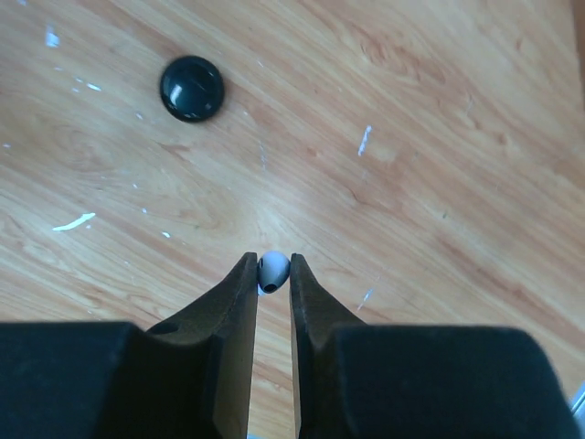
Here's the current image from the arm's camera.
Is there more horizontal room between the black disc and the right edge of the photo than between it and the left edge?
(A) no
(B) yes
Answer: B
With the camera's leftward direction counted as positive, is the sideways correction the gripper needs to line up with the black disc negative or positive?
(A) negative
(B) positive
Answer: B
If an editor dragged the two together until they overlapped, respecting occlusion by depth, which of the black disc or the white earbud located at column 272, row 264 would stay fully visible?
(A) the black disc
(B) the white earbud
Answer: B
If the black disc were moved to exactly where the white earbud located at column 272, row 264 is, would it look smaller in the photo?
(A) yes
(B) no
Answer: B
